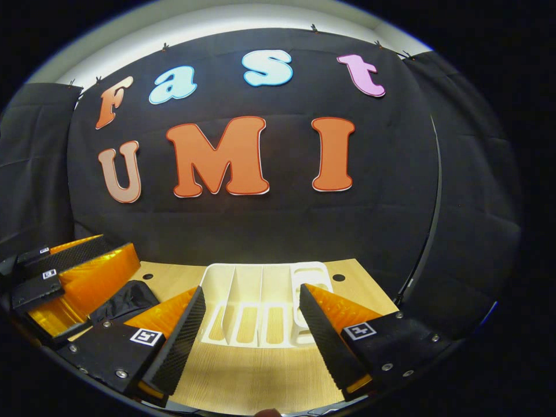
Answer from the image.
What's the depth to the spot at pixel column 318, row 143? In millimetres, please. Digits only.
587
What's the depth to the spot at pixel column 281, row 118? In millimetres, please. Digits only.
552
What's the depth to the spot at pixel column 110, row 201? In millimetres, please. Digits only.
589
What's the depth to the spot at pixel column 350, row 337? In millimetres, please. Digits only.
65
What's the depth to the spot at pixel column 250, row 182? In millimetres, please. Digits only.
613
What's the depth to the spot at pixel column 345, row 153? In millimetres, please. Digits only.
604
